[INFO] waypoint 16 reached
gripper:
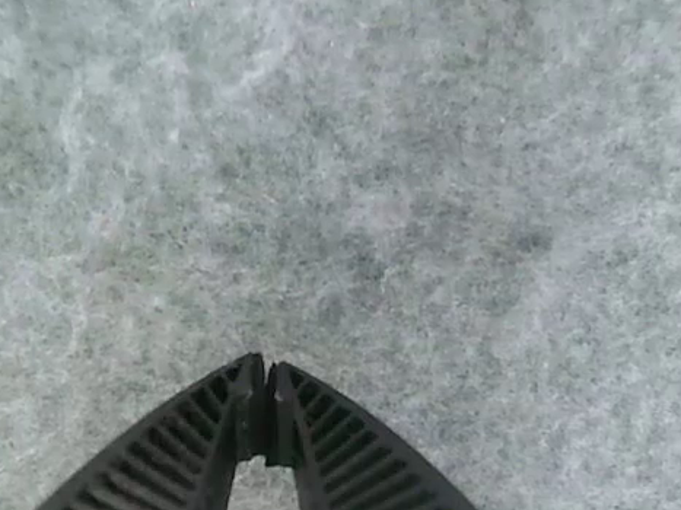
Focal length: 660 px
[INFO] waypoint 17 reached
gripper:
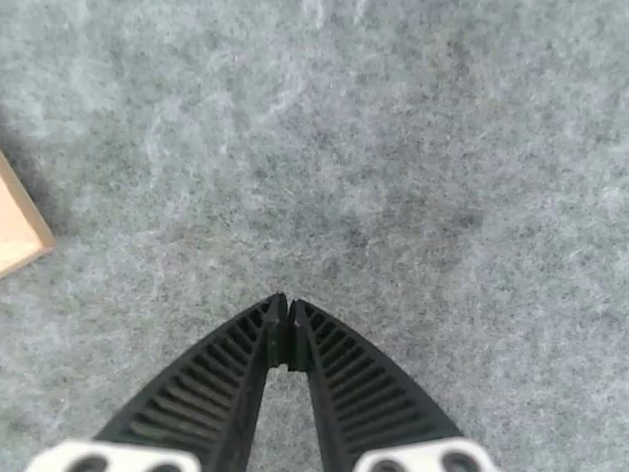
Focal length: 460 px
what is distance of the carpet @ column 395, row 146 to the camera ~5.8 in
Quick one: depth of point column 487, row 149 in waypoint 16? ~6.0 in
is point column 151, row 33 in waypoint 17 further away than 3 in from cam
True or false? true
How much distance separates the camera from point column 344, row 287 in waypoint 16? ~5.8 in
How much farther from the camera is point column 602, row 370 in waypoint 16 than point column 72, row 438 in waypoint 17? 0.8 in
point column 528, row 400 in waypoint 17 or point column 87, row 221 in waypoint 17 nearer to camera point column 87, row 221 in waypoint 17
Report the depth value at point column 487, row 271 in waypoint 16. ~6.0 in
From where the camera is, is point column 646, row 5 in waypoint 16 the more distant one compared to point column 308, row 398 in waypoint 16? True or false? true
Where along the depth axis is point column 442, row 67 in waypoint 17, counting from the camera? ~5.9 in
